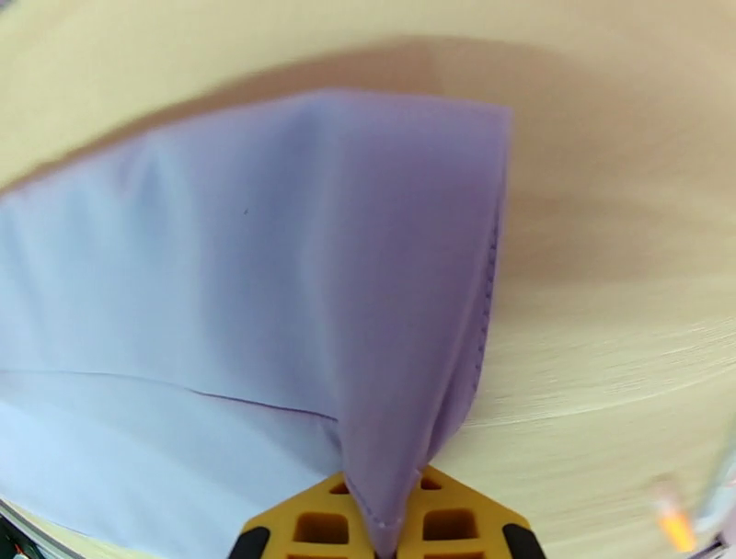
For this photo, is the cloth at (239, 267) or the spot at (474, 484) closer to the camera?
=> The cloth at (239, 267) is closer to the camera.
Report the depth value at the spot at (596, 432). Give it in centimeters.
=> 15.0 cm from the camera.
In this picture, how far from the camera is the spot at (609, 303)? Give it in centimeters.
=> It's roughly 13.6 cm from the lens.
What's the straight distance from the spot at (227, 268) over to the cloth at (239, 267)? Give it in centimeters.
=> Around 0.5 cm, point to point.
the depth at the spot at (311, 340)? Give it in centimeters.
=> About 13.5 cm.
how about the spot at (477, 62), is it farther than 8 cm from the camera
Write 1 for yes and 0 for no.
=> 1
